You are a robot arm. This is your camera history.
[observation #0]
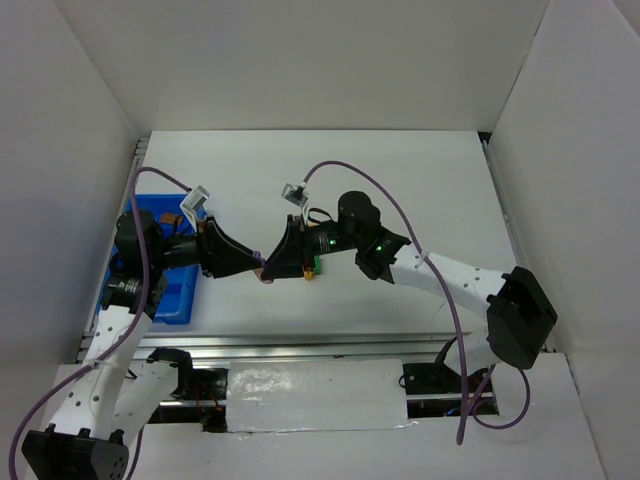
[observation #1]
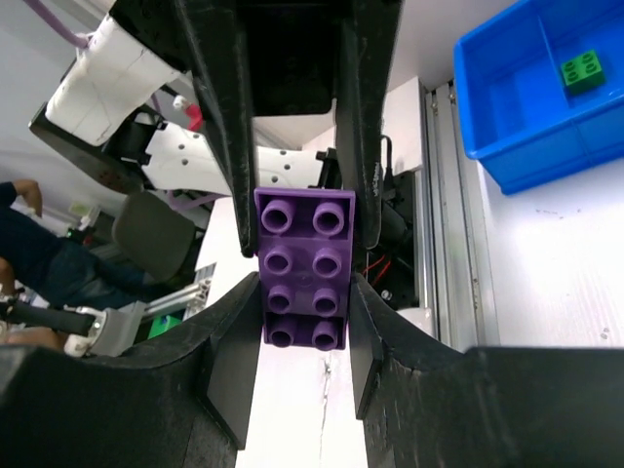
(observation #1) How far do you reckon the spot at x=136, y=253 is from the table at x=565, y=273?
1892 millimeters
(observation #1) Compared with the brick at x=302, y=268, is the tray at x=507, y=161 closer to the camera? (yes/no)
no
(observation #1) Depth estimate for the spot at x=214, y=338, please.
82 millimeters
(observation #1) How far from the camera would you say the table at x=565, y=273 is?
342 millimeters
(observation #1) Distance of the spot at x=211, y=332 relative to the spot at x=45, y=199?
2924 millimeters
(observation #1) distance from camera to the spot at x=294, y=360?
535 millimeters
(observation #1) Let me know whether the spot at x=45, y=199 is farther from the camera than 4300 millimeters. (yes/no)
no
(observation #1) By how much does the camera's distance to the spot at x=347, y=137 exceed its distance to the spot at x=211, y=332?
57 millimeters
